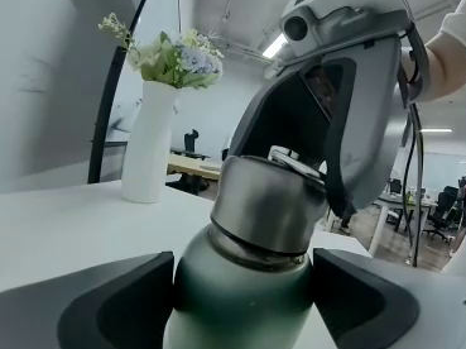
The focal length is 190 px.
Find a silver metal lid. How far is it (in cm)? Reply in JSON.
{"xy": [269, 206], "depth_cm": 8.5}
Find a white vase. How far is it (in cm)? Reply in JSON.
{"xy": [145, 156], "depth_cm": 34.6}
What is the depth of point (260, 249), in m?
0.09
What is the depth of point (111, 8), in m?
0.69
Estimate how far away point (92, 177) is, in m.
0.55
